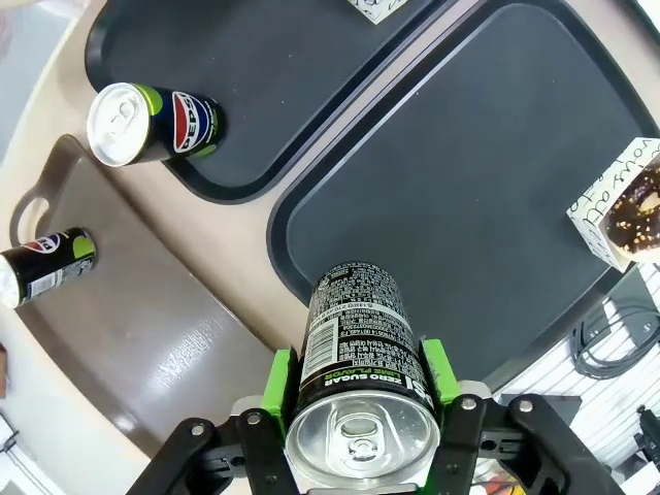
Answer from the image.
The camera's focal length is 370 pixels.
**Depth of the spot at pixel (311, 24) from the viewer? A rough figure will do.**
~256 mm

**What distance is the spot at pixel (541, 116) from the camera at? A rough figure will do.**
~255 mm

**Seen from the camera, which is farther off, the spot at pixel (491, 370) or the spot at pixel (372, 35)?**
the spot at pixel (491, 370)

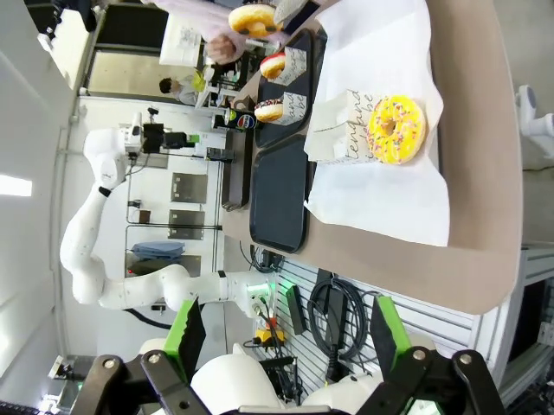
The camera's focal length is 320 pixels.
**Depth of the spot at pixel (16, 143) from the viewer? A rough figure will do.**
~2345 mm

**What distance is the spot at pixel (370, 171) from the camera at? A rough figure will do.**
~442 mm

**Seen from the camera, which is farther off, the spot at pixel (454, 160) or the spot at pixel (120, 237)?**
the spot at pixel (120, 237)

